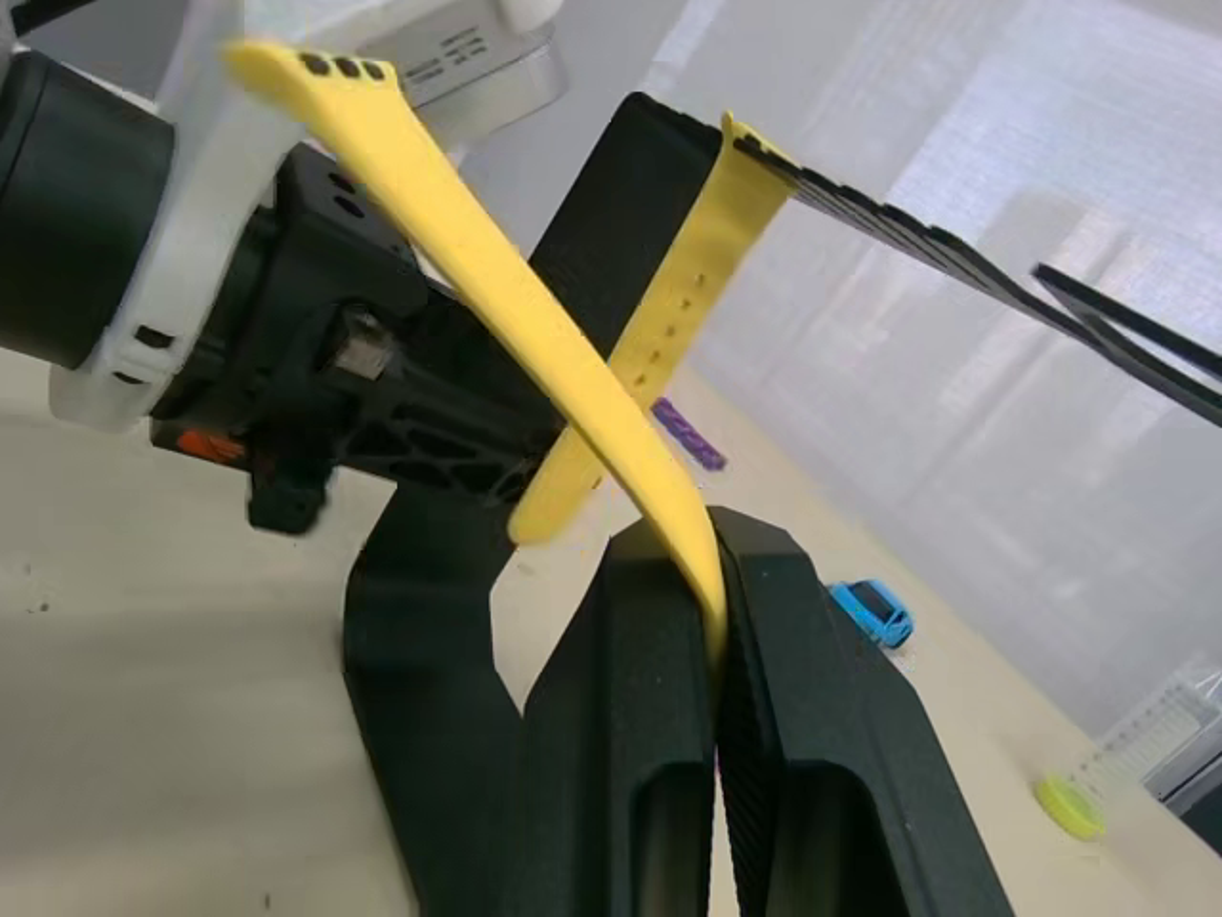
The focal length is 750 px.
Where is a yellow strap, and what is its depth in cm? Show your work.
Location: (340, 96)
Edge pixels: (297, 52), (723, 585)
Apparent size = sqrt((723 - 297)^2 + (585 - 52)^2) = 682 px
True size: about 5.8 cm
Depth = focal length * true size / apparent size = 750 * 5.8 / 682 = 6.4 cm
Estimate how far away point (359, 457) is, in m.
0.146
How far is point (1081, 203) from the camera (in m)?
0.704
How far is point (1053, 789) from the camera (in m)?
0.424
